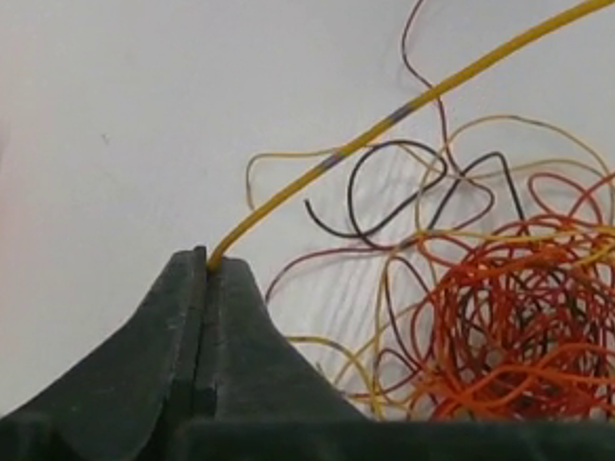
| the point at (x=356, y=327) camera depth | 34.4 centimetres |
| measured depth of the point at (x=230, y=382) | 8.7 centimetres |
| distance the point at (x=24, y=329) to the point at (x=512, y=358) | 19.9 centimetres |
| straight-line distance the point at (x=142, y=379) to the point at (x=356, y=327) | 26.0 centimetres |
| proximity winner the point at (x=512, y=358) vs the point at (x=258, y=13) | the point at (x=512, y=358) |
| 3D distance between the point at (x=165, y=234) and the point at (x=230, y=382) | 28.0 centimetres |
